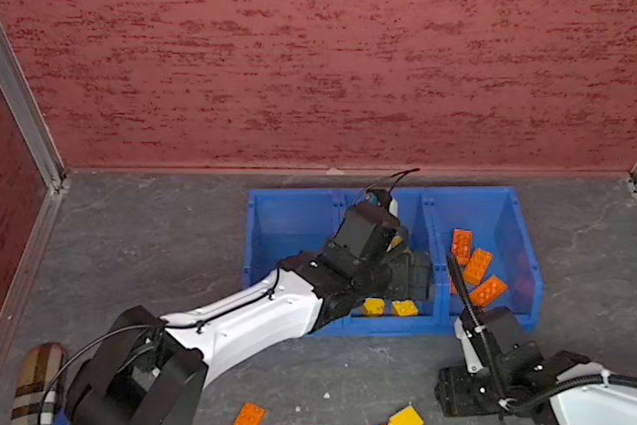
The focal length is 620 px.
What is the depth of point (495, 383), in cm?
70.6
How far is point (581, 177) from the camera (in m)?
1.242
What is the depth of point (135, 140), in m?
1.218
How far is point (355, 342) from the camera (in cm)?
100.4
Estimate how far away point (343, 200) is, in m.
1.050
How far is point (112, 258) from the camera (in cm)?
110.8
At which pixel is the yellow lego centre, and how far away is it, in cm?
(405, 424), 89.1 cm
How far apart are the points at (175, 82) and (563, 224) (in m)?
0.765
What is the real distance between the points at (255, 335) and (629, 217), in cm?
89.7
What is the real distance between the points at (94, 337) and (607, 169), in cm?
103.6
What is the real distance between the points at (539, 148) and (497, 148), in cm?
8.3
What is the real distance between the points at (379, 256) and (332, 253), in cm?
5.7
